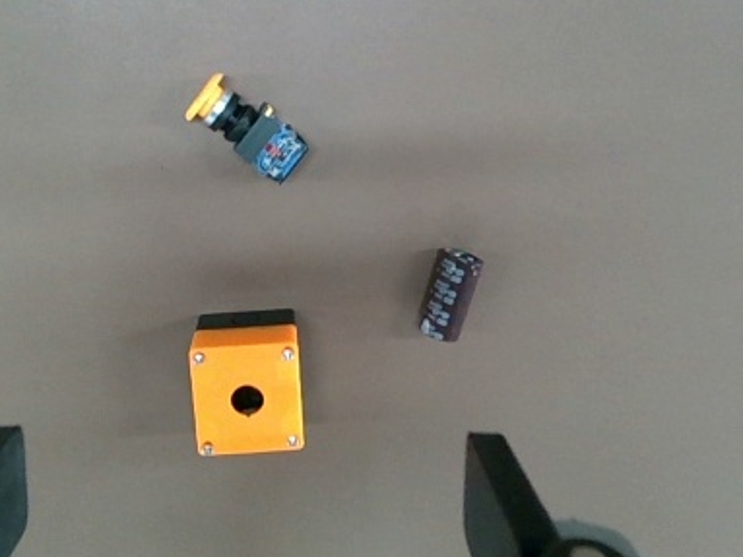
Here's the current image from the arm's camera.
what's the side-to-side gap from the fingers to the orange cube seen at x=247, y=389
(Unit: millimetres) left 23 millimetres
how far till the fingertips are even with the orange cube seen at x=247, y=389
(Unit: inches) 13.5 inches
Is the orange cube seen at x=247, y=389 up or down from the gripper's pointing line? down
